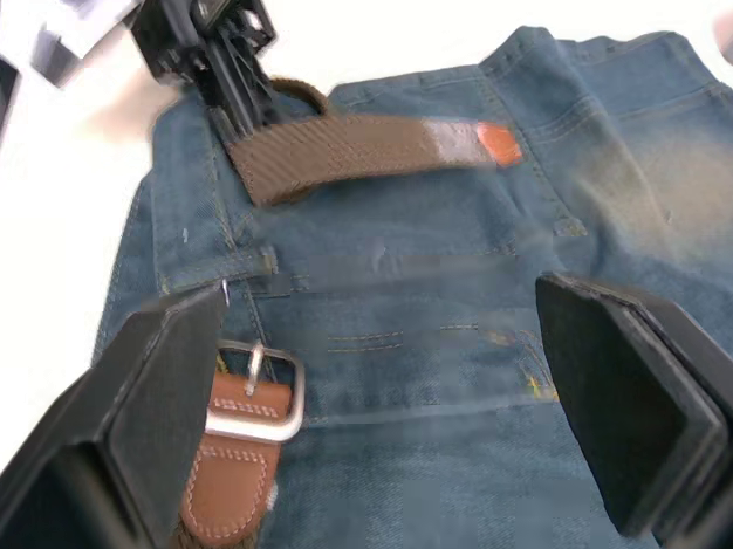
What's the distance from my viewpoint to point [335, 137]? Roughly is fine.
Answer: 21 cm
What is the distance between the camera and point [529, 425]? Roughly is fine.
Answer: 19 cm
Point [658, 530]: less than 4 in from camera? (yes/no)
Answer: yes
